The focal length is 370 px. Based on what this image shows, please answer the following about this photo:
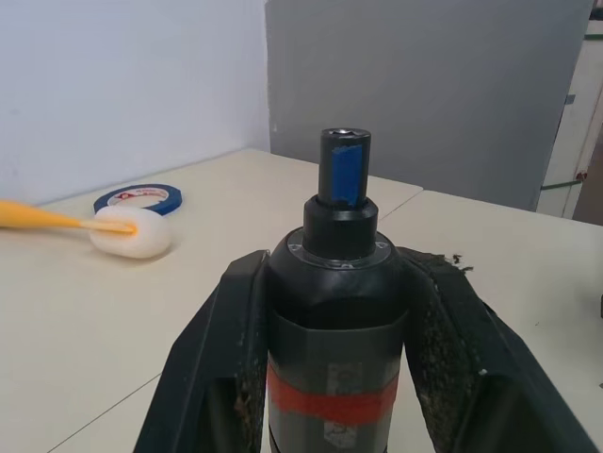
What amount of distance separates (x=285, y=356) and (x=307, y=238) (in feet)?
0.088

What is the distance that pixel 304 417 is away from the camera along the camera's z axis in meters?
0.086

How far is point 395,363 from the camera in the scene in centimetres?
8.5

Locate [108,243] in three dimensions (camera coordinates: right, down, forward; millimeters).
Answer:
(-190, 15, 365)

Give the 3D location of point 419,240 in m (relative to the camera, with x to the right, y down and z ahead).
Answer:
(0.132, 0.014, 0.413)

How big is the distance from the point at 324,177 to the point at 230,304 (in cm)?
3.2

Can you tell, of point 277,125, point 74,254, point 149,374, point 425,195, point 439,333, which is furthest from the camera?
point 277,125

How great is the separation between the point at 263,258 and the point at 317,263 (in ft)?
0.057

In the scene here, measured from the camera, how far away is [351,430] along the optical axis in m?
0.085

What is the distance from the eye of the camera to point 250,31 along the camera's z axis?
74.3 centimetres

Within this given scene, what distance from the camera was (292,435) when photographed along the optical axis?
0.293ft

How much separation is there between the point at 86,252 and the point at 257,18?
59.1cm

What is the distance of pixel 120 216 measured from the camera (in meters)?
0.366

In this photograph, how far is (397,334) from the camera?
81 mm

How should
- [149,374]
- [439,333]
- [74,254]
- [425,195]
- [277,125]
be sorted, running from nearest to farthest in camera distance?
[439,333] → [149,374] → [74,254] → [425,195] → [277,125]

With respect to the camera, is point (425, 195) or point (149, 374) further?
point (425, 195)

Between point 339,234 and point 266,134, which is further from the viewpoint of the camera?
point 266,134

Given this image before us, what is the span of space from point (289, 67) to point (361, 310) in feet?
2.562

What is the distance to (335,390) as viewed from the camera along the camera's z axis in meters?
0.081

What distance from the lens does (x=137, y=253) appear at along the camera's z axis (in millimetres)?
363

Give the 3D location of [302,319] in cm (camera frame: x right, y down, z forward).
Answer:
(0.0, 1.9, 7.7)

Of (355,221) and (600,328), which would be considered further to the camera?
(600,328)
